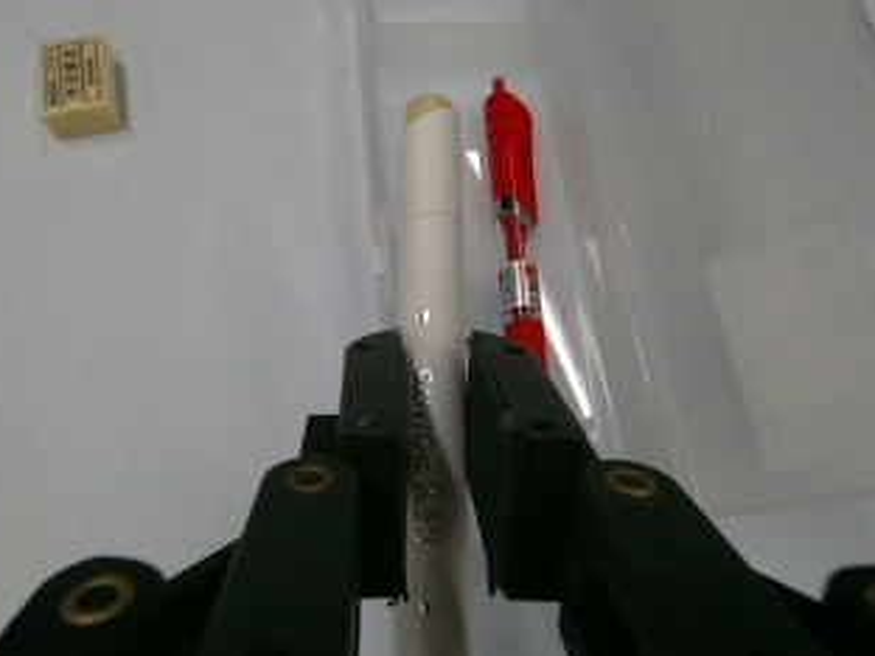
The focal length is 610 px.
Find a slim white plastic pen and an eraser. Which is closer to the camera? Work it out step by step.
Slim white plastic pen: pixel (427, 270), depth ≈ 9.6 cm
Eraser: pixel (77, 88), depth ≈ 20.3 cm
Compare the depths: 9.6 < 20.3
Closer: slim white plastic pen
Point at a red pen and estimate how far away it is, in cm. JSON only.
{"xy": [506, 116], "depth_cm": 20.8}
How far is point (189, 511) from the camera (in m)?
0.168
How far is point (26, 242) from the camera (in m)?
0.197
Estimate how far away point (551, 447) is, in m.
0.069
